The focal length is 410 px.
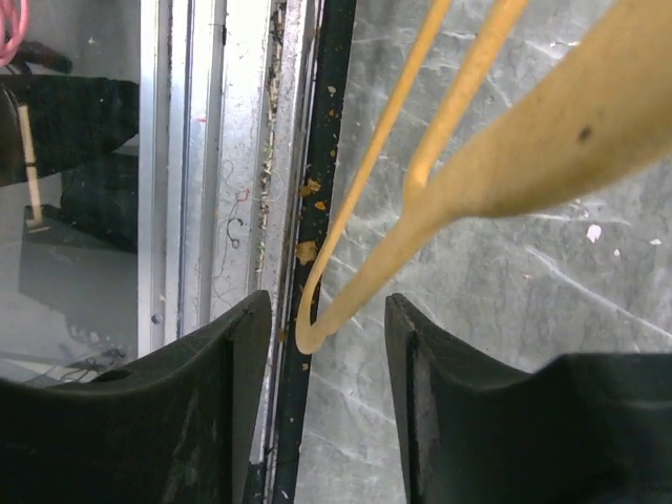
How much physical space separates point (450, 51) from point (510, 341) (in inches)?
6.01

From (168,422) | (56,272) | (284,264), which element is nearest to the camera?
(168,422)

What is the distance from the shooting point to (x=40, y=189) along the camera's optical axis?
0.820 feet

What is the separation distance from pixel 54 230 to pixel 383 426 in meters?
0.238

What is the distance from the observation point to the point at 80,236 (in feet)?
0.834

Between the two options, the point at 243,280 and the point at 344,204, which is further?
the point at 243,280

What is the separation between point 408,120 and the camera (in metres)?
0.206

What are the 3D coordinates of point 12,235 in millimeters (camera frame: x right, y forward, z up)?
(-213, 262, 9)

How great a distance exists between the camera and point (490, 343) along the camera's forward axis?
22.6 centimetres

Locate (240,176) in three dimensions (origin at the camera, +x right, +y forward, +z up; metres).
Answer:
(-0.057, 0.227, 0.040)

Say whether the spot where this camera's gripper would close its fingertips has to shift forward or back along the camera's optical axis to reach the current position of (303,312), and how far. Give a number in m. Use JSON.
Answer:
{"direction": "forward", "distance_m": 0.086}

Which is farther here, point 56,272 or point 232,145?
point 56,272

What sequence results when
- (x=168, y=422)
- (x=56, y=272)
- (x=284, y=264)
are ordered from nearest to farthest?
(x=168, y=422) < (x=284, y=264) < (x=56, y=272)

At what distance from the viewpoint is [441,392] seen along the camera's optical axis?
0.065m

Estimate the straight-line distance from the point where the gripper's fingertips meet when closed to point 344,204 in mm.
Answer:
82

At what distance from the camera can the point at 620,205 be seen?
0.199 metres

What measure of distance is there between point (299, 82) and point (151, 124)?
0.086 meters

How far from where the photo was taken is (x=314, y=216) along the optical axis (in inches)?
9.31

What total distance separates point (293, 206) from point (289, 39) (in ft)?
0.280

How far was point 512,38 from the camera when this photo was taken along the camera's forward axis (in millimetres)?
190

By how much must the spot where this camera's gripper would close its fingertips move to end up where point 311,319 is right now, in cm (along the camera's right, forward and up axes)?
(-1.5, 8.7, -2.4)

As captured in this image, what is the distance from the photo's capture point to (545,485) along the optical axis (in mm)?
39

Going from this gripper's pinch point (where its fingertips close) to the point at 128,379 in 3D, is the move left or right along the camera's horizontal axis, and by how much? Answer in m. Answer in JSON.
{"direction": "left", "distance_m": 0.034}

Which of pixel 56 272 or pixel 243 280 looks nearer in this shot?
pixel 243 280

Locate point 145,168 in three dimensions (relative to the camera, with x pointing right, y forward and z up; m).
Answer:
(-0.112, 0.232, 0.046)

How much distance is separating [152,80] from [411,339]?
20.4cm

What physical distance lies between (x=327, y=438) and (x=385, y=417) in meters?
0.041
